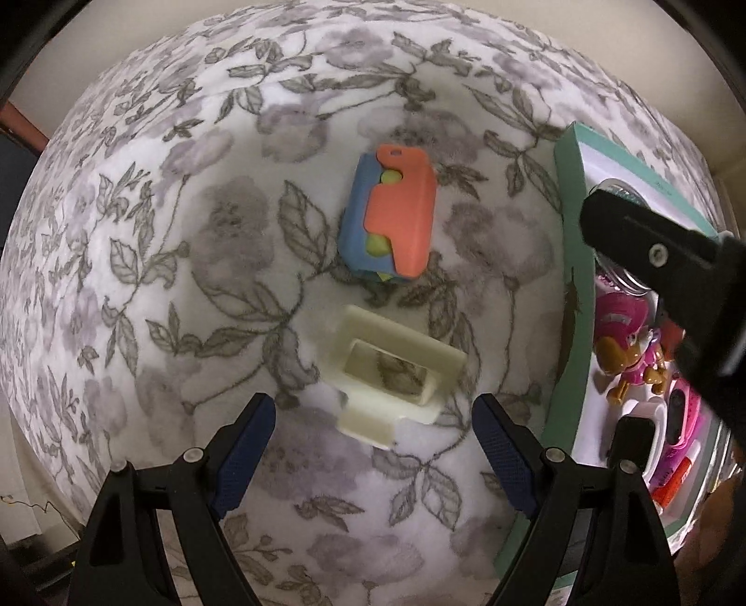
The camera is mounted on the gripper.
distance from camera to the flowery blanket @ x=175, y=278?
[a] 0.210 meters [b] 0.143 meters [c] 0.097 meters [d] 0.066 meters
[b] 0.143 meters
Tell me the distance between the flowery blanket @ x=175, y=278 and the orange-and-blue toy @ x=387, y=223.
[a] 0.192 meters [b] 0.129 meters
[b] 0.129 meters
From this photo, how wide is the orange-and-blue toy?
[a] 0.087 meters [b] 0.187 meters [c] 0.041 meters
[c] 0.041 meters
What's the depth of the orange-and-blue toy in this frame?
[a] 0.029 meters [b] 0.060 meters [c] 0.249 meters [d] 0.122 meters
[d] 0.122 meters
